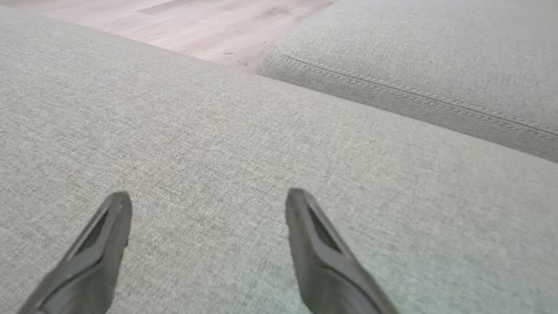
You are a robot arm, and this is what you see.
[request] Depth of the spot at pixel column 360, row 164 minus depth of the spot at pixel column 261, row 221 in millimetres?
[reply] 49 mm, approximately.
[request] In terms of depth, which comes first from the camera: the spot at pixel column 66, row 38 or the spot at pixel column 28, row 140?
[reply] The spot at pixel column 28, row 140 sits closer.
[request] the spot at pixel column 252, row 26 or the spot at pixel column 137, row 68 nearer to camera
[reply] Going with the spot at pixel column 137, row 68.
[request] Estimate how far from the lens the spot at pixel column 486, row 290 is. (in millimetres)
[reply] Its depth is about 138 mm.
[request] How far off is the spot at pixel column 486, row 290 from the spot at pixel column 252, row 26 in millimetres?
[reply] Roughly 1654 mm in a straight line.
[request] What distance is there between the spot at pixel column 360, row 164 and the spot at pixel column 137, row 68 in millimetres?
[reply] My estimate is 160 mm.
